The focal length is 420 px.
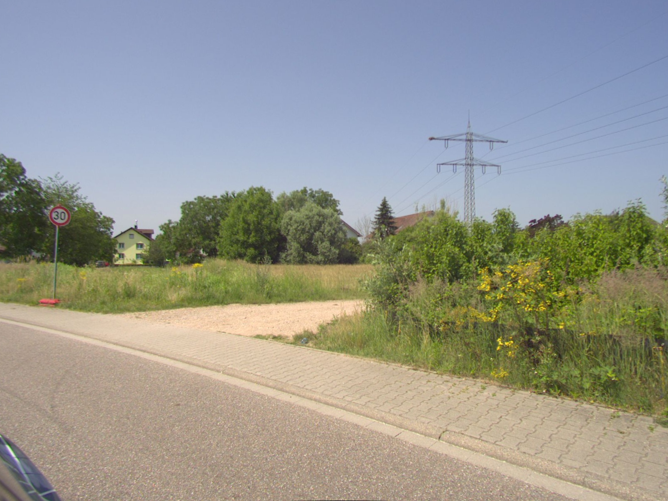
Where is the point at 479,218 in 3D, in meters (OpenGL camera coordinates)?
(2.50, 0.52, -7.06)

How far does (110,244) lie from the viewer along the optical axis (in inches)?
2815

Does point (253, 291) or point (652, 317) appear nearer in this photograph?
point (652, 317)

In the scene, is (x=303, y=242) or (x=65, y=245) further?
(x=65, y=245)

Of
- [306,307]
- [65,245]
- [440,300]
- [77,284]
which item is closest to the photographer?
[440,300]

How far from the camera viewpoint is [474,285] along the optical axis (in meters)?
5.90

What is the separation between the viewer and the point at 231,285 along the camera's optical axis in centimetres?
1401

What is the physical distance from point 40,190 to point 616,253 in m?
71.2

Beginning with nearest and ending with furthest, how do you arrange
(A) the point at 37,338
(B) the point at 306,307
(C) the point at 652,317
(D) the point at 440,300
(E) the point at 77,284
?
(C) the point at 652,317 → (D) the point at 440,300 → (A) the point at 37,338 → (B) the point at 306,307 → (E) the point at 77,284

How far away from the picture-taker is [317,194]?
2777 inches

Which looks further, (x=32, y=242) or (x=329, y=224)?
(x=32, y=242)

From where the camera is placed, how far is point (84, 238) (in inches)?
2486

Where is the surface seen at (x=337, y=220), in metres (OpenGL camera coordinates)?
(0.48, 4.23, -60.18)

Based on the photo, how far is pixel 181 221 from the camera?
6243 cm

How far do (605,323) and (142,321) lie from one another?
29.2 feet

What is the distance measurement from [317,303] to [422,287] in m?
8.36

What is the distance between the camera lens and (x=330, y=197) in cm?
6973

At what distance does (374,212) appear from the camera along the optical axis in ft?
247

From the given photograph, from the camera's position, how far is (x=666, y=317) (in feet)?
13.1

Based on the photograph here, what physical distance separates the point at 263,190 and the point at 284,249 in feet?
31.8

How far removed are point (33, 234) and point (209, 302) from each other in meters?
66.3

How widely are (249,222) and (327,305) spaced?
4252cm

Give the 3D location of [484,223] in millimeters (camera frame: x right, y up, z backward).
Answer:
(2587, 459, -7105)
